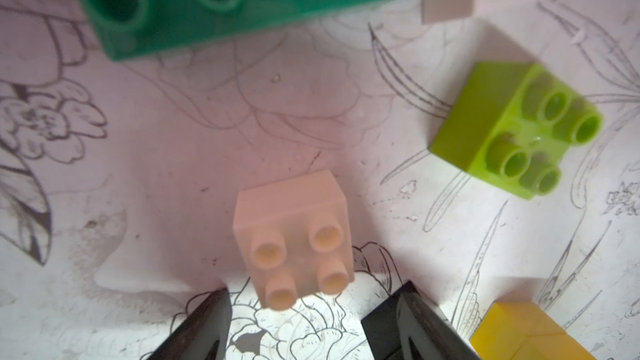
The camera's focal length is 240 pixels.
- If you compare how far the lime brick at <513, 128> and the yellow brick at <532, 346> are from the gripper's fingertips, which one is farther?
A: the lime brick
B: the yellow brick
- B
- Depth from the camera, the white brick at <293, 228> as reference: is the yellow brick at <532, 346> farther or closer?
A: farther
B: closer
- A
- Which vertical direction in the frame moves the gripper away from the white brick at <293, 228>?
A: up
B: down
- B
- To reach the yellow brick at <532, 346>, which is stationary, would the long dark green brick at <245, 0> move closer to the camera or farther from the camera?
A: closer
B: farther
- B
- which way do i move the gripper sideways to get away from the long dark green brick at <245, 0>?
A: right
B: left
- A
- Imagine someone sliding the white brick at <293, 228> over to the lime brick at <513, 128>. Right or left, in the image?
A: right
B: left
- A
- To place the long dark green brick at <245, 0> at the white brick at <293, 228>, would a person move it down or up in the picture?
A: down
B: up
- A
